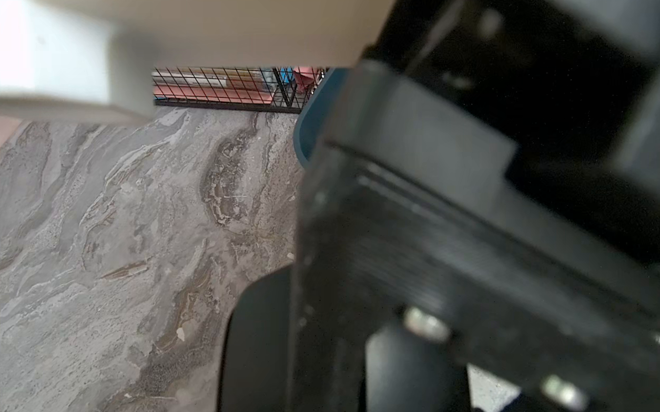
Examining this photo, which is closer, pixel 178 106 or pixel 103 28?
pixel 103 28

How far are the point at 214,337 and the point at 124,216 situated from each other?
17.3 cm

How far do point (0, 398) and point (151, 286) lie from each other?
0.155 meters

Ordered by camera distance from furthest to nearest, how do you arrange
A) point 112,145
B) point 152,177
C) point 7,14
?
point 112,145
point 152,177
point 7,14

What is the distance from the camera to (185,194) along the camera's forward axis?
1.281ft

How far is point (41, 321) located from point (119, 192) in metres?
0.139

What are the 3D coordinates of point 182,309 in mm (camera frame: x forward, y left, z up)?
(331, 136, -90)

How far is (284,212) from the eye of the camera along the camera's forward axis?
35.7 cm

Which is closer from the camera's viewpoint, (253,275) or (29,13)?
(29,13)

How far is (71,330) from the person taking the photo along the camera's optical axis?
34.2 cm

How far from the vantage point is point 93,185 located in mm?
419

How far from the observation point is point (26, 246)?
398 millimetres

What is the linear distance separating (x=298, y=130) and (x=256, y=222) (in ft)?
0.326

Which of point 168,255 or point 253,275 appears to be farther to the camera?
point 168,255

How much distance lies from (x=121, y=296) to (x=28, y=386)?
0.103m

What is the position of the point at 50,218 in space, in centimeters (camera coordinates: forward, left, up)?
(40.9, 31.1, -1.4)

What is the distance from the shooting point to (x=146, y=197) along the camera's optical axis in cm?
39.8

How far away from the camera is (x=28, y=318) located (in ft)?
1.172

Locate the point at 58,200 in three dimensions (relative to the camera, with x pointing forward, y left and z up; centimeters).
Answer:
(41.9, 30.8, 0.5)

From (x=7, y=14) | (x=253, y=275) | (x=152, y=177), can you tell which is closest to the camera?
(x=7, y=14)

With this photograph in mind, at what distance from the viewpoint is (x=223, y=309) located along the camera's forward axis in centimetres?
32.3

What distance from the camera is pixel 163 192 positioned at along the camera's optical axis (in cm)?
39.7

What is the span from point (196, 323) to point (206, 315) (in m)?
0.011
